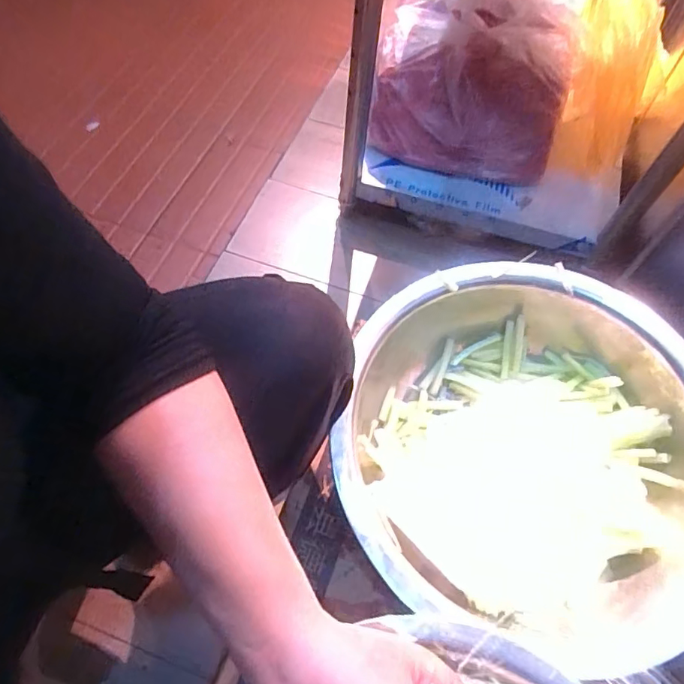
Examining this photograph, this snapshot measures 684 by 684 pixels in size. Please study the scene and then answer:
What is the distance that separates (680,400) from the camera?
0.48m

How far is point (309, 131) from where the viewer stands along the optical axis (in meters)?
1.11

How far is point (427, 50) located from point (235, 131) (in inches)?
18.42

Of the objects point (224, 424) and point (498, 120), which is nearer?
point (224, 424)

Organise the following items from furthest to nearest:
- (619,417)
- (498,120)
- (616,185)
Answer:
(616,185), (498,120), (619,417)

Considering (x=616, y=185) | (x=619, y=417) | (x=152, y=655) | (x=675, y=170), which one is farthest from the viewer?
(x=616, y=185)

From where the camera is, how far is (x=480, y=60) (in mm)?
796

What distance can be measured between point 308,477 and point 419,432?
0.399ft

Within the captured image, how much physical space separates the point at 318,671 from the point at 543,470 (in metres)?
0.33

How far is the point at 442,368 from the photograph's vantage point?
557mm

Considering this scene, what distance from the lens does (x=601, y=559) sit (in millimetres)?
460

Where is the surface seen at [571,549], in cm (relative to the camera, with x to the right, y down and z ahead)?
(20.5, 18.6, 47.0)

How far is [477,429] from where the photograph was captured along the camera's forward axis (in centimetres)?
54.1

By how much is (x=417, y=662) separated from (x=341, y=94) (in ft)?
3.83

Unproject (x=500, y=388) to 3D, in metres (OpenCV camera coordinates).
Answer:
(0.168, 0.049, 0.552)

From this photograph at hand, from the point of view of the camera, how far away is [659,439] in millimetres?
489

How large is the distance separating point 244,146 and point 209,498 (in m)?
0.94

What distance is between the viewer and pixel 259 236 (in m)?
1.03

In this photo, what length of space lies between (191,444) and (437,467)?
0.29m

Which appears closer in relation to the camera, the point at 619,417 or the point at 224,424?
the point at 224,424

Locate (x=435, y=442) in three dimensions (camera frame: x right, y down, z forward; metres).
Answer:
(0.095, 0.102, 0.530)

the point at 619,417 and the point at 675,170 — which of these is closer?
the point at 619,417

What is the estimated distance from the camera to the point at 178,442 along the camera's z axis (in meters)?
0.30
